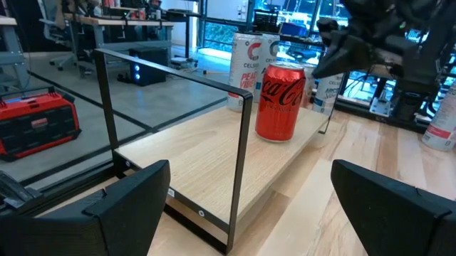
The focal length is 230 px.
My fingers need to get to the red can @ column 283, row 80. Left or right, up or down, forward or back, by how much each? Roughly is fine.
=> Right by 7 cm, then up by 1 cm, then forward by 26 cm.
